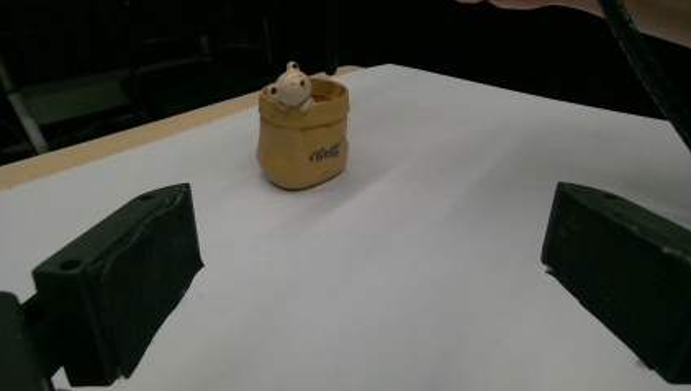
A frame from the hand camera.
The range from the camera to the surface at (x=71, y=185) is 0.32 m.
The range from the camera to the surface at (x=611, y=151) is 0.40 m.
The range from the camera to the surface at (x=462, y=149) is 0.40 m.
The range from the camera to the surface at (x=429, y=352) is 0.19 m.
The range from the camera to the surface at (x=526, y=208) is 0.31 m.
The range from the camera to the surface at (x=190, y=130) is 0.42 m.
